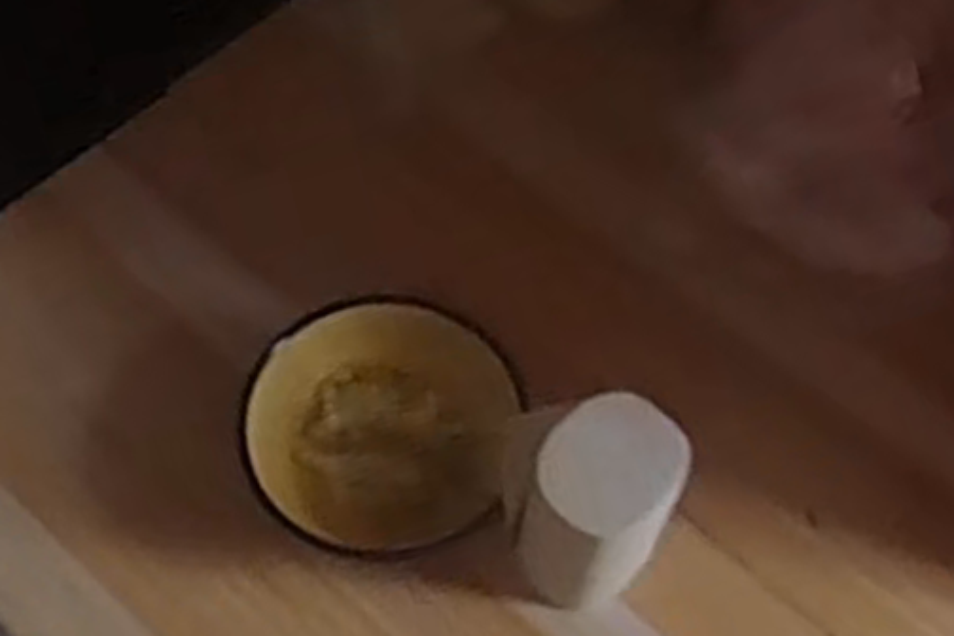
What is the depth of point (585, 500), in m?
0.790
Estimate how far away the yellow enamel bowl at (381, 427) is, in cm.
89.0
